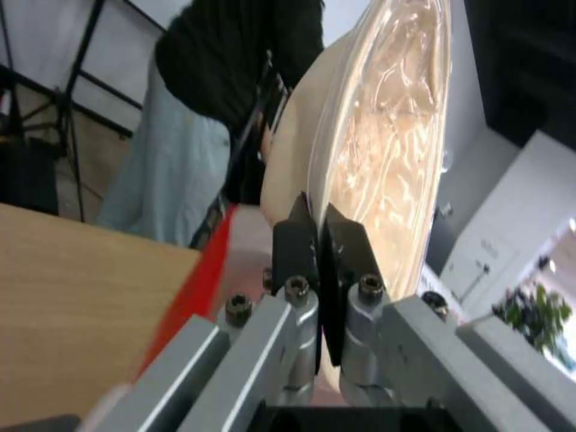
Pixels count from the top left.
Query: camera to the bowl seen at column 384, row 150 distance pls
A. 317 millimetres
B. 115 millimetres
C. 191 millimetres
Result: C
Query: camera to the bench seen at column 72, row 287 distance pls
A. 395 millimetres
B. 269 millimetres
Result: A
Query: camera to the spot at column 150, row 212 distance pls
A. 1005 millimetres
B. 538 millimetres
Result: A
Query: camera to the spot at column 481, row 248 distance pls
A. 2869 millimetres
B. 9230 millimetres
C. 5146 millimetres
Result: C
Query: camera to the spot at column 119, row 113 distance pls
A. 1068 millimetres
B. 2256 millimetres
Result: B
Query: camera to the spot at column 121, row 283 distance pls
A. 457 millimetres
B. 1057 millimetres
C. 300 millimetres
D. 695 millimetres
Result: A
